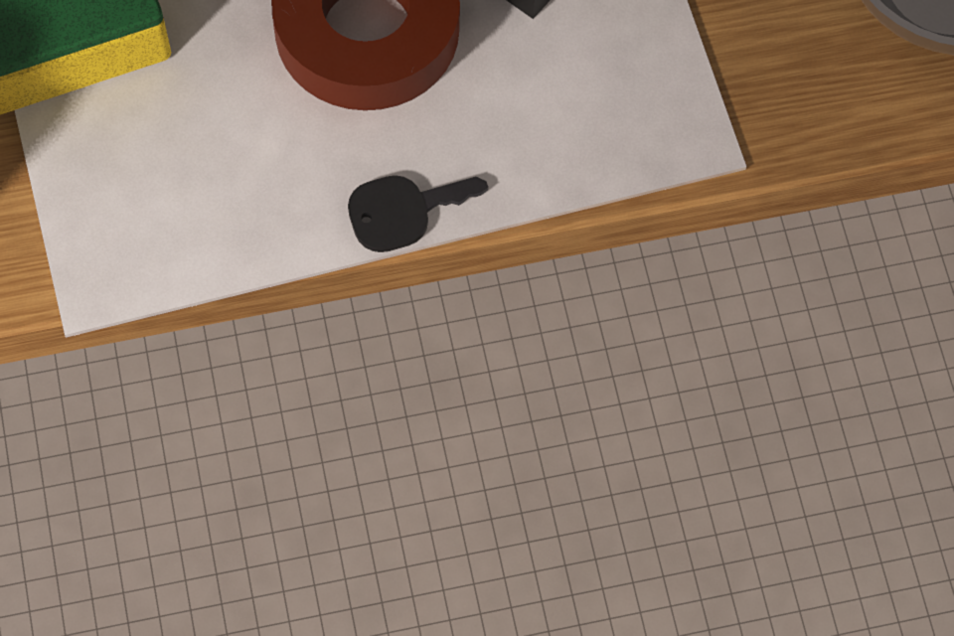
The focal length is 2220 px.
Relative to the camera, the key seen at 401,209 sits at a depth of 79.4 centimeters.
The distance from the camera to point 916,1 is 83.2 centimeters.
The estimated distance from point 27,387 to the key seen at 401,209 is 84.4 centimeters.
Seen from the camera, point 188,318 lies at a depth of 80.1 centimeters.
Measured in 3D, the distance from point 309,2 to point 106,33 is 7.5 centimeters.
